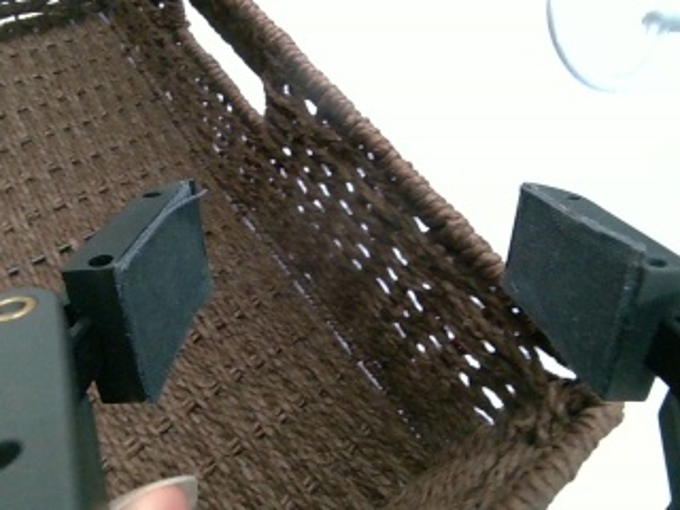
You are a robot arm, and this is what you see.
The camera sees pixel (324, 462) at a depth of 19.6 cm.
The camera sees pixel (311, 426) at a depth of 20.2 cm.
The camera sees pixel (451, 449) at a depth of 17.9 cm.
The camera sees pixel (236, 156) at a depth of 23.0 cm.
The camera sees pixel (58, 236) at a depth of 22.8 cm.
